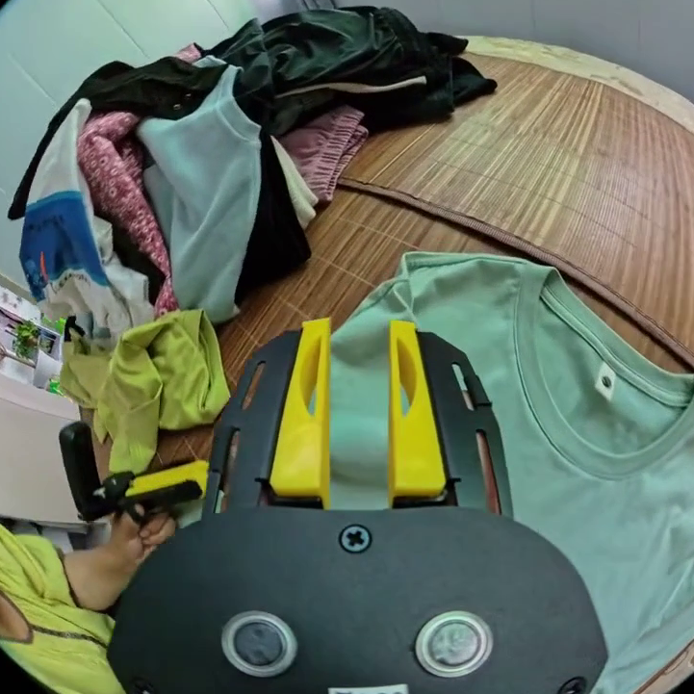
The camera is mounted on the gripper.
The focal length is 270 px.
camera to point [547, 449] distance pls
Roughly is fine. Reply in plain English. From the viewpoint of this photo, point [547, 449] is 0.24 meters away.
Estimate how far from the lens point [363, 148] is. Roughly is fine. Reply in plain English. The z-distance from the camera to point [363, 148] is 0.50 meters.
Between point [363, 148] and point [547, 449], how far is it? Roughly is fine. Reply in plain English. In the real scene, point [547, 449] and point [363, 148] are separated by 0.64 meters, point to point.
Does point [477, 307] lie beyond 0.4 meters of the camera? no
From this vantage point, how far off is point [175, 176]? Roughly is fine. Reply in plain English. In this image, the depth of point [175, 176] is roughly 0.37 meters.
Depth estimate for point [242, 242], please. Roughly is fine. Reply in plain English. The camera is separated from point [242, 242] by 0.40 meters.
